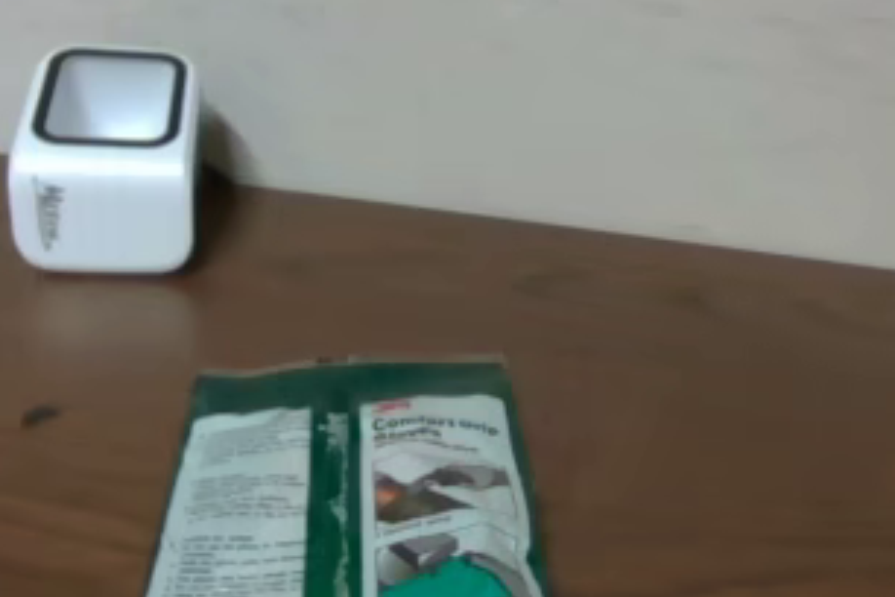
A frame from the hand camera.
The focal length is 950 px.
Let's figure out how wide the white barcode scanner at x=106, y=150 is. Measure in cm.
8.8 cm.
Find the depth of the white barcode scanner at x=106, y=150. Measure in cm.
47.8 cm.
